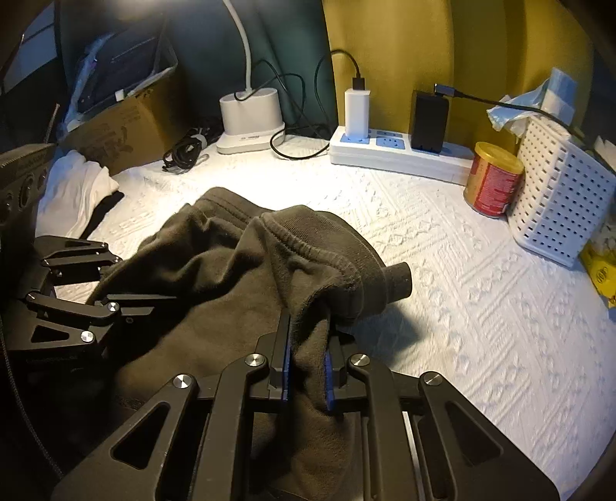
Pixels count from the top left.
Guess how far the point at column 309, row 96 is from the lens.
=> approximately 29.0 centimeters
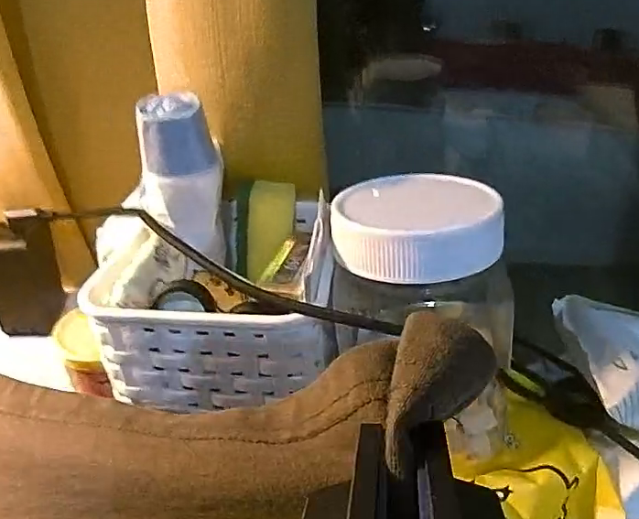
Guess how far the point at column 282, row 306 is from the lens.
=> approximately 19.9 centimeters
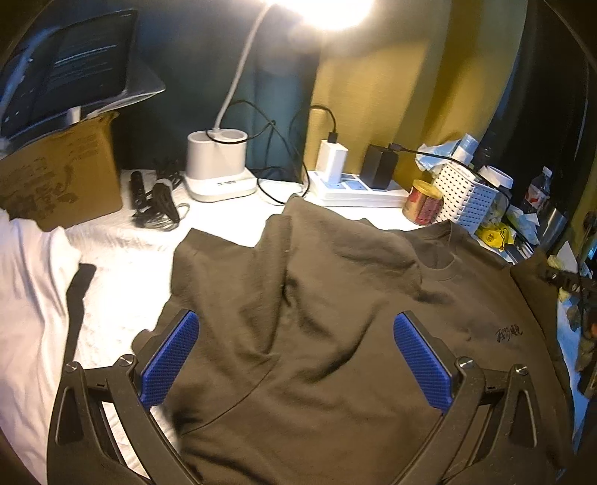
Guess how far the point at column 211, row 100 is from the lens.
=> approximately 26.1 centimeters
